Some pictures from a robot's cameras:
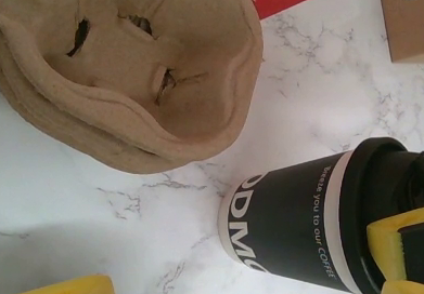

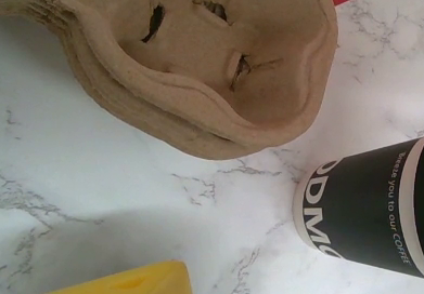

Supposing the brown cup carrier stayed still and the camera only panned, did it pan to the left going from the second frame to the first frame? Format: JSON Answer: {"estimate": "no"}
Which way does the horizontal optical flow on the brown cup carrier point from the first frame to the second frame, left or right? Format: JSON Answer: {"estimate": "right"}
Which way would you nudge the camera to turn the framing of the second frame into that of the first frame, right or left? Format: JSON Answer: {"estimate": "right"}
